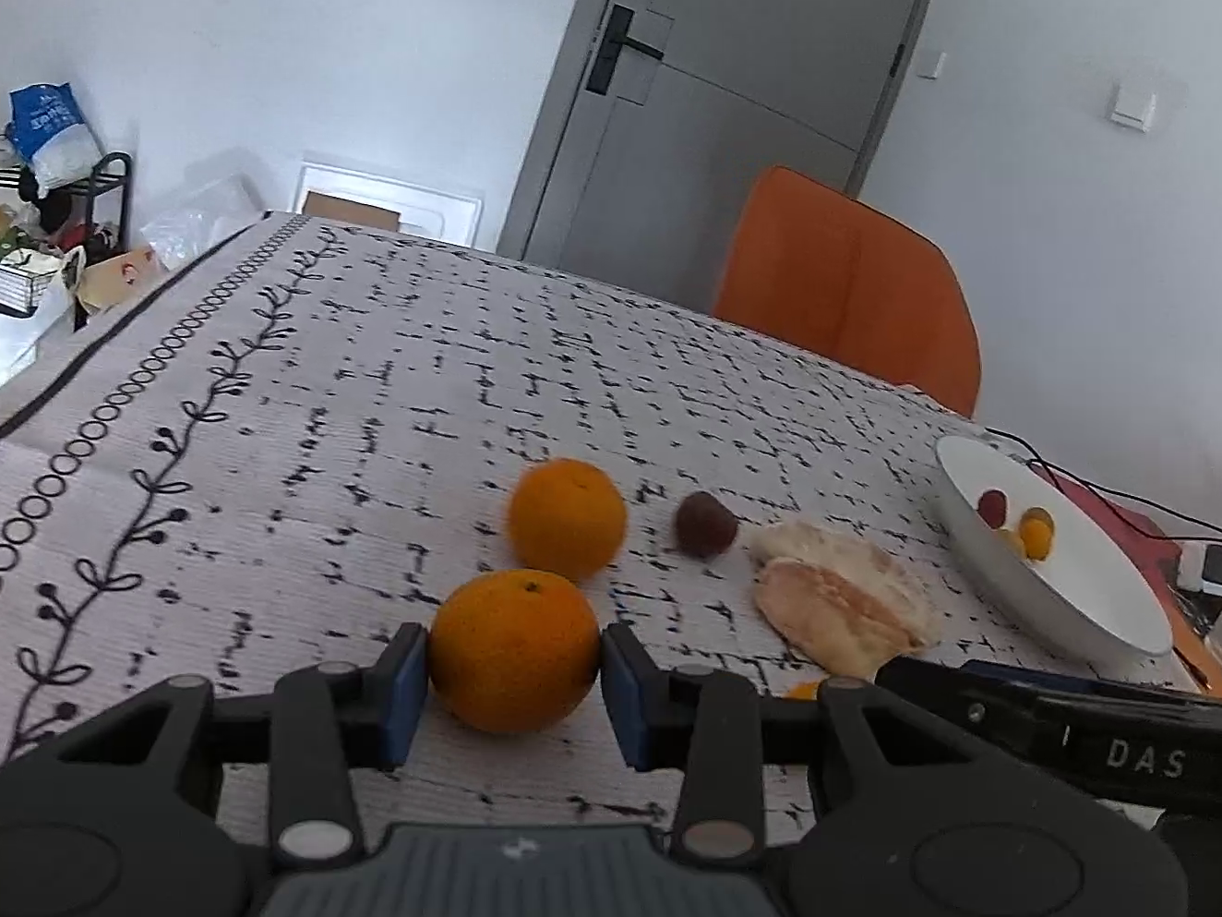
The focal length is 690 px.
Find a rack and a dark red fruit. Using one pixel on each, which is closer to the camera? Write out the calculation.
Rack: at (107, 182), depth ≈ 137.9 cm
Dark red fruit: at (704, 525), depth ≈ 25.0 cm
Compare the depths: 25.0 < 137.9
Closer: dark red fruit
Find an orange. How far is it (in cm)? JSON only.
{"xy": [515, 653], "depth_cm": 13.4}
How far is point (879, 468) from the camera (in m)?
0.383
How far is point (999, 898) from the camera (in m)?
0.042
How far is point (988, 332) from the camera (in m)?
1.124
